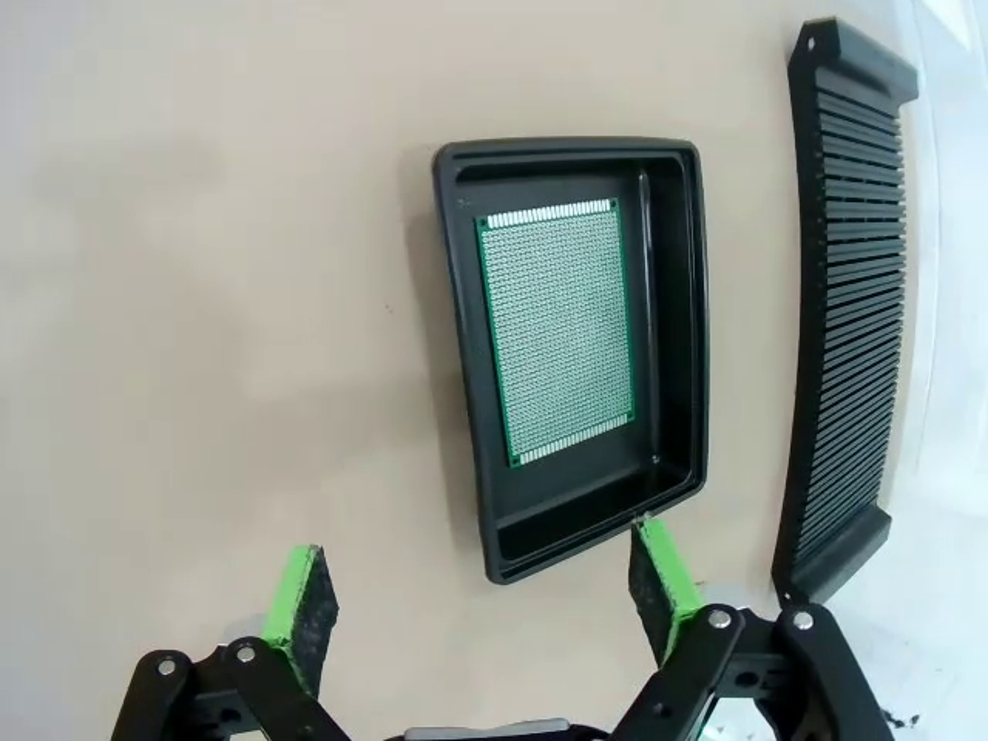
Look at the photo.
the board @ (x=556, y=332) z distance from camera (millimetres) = 254
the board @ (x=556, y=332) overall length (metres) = 0.114
